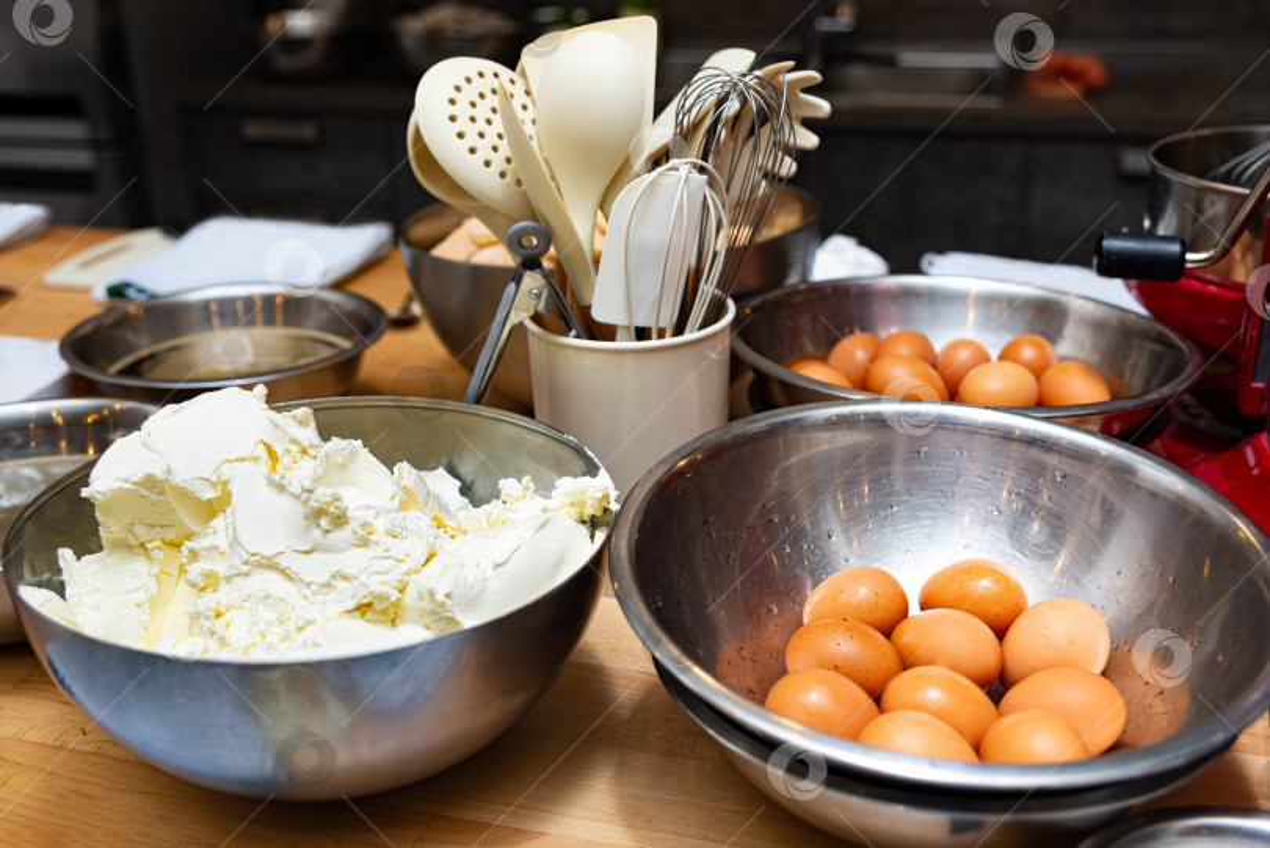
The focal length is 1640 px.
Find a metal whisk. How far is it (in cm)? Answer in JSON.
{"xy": [742, 168], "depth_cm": 105.0}
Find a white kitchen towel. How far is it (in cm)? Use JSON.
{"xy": [253, 256], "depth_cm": 145.3}
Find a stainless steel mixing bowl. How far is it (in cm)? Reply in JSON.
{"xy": [921, 808], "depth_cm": 71.6}
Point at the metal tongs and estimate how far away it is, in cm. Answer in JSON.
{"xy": [521, 303], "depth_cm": 96.5}
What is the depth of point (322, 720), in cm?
75.0
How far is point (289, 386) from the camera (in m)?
1.05
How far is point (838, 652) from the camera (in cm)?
83.8
